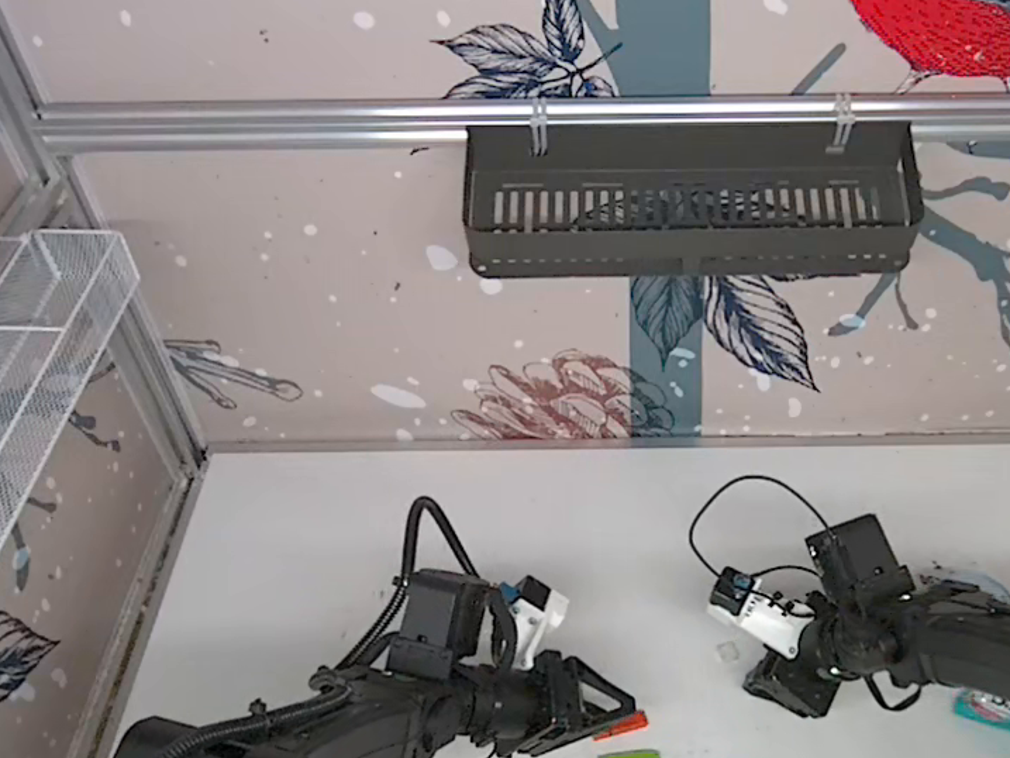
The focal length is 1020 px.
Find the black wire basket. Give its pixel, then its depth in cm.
(541, 199), 96.0 cm
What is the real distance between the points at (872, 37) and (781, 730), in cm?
64.5
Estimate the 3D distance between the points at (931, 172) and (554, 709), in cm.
65.2
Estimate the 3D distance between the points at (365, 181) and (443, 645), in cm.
52.1
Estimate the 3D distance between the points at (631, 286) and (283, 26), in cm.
41.8
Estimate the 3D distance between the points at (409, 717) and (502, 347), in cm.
59.6
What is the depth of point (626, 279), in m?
1.109
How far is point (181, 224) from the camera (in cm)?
105.5
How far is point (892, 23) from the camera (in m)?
0.916
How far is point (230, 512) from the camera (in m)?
1.198
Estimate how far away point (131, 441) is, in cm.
117.8
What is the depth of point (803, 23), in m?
0.918
